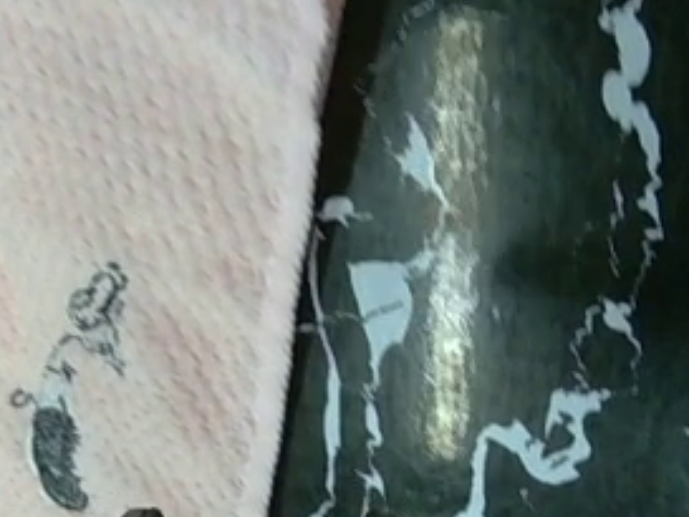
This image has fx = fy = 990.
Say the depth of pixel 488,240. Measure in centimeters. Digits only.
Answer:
18.5
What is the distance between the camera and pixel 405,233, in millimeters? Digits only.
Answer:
193
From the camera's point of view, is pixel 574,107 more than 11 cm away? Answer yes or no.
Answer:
yes
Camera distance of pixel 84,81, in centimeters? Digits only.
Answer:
21.1
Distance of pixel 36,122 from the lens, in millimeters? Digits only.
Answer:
219
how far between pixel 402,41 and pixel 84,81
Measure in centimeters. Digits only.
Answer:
7.0
